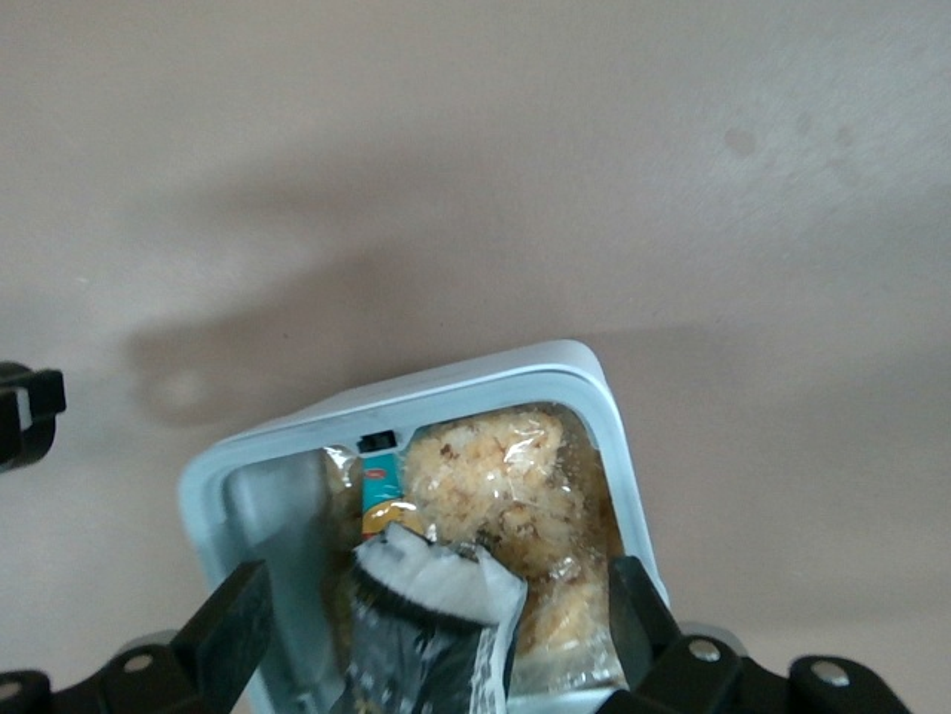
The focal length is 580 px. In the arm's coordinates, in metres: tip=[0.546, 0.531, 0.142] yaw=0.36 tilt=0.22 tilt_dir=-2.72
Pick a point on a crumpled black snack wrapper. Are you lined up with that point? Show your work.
Crumpled black snack wrapper: at (424, 632)
Spot straight below the gripper: (469, 519)
Gap right in the picture ~ -0.007 m
Gap up in the picture ~ -0.023 m
Picture right, in the arm's axes = (cos(yaw), sin(yaw)) = (cos(0.36), sin(0.36)) = (0.936, 0.352)
Picture up, in the arm's axes = (-sin(yaw), cos(yaw)) = (-0.352, 0.936)
Move = gap right * picture right + gap up * picture up = -0.007 * (0.936, 0.352) + (-0.023) * (-0.352, 0.936) = (0.002, -0.024) m
New position = tip + move = (0.546, 0.531) + (0.002, -0.024) = (0.548, 0.507) m
Distance to move = sqrt(0.002**2 + (-0.024)**2) = 0.024 m
Lined up (within 0.02 m)? 0.024 >= 0.02, so no
